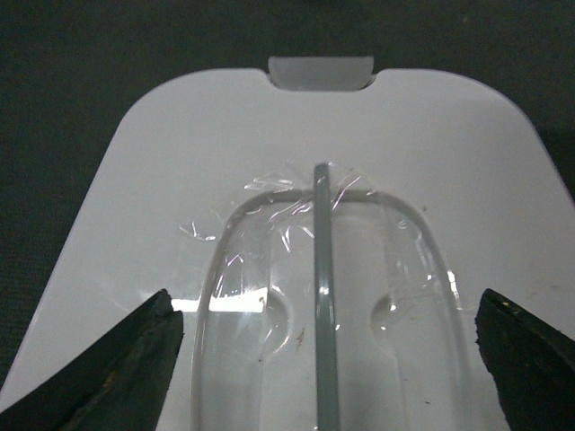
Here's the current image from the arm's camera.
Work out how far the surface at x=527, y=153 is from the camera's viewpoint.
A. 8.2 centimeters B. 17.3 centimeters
B
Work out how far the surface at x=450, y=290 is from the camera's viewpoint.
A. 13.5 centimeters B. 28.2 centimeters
A
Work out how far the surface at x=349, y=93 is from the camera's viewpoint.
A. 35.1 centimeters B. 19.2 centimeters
B
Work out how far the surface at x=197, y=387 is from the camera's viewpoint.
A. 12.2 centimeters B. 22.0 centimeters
A
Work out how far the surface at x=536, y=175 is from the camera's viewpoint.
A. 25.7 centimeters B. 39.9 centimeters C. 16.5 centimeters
C
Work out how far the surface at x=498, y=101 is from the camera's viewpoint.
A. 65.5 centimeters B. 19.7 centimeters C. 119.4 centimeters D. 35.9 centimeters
B
